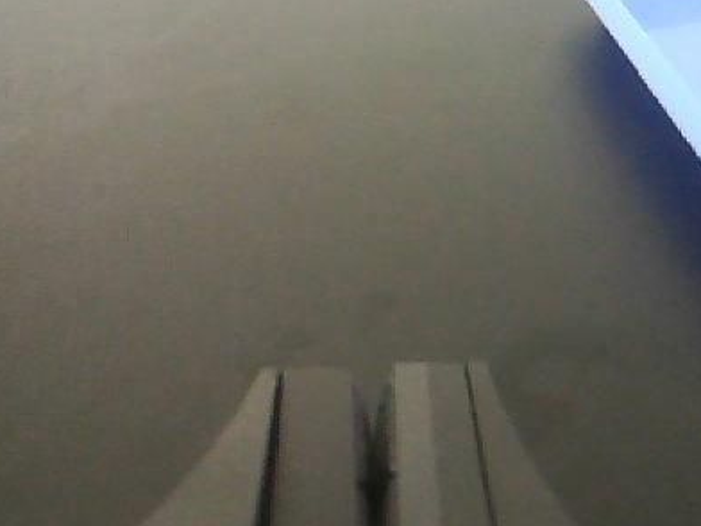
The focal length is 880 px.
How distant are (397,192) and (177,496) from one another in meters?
0.290

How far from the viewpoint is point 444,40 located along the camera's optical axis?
1.548 ft

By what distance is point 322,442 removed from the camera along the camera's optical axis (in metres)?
0.098

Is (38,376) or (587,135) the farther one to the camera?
(587,135)

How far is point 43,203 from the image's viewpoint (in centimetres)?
40.4

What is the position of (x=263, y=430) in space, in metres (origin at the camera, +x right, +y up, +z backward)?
(-0.010, -0.019, -0.100)

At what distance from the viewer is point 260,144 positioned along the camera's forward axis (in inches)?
16.40

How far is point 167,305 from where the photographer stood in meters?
0.337

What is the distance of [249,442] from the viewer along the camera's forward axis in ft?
0.321

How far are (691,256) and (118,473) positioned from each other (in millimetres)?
207

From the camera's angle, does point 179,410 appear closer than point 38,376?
Yes

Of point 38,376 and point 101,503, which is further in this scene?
point 38,376

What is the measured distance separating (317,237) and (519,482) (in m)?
0.270

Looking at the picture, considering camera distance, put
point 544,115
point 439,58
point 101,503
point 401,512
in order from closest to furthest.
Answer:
point 401,512 < point 101,503 < point 544,115 < point 439,58

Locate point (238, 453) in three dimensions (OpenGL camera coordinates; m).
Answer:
(-0.012, -0.020, -0.096)

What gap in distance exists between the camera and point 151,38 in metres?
0.530

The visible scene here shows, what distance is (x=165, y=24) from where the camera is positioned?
54.5cm

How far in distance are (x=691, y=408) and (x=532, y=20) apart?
27.3 centimetres

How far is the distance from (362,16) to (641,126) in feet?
0.648

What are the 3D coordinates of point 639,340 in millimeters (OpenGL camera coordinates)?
(94, -25, -288)

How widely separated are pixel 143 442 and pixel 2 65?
13.01 inches

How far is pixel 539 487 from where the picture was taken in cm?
9.0

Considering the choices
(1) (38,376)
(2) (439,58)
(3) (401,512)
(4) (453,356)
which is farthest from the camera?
(2) (439,58)
